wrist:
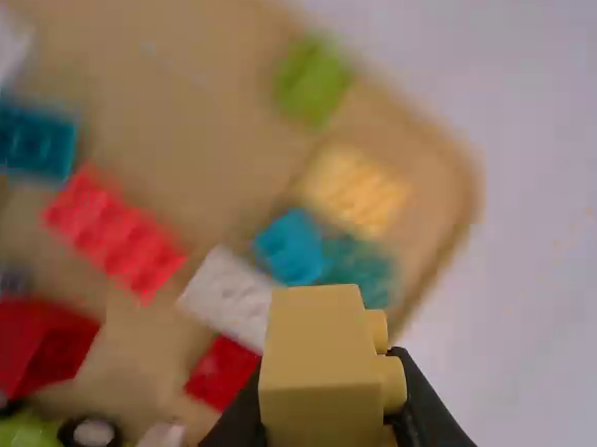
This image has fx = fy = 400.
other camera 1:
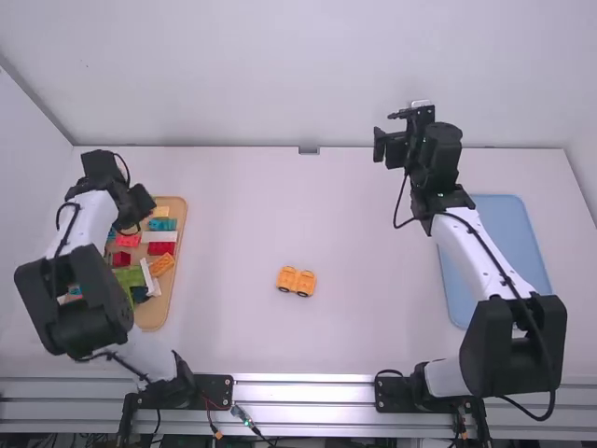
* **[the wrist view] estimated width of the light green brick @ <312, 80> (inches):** 1.4
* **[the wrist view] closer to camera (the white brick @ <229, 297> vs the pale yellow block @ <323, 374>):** pale yellow block
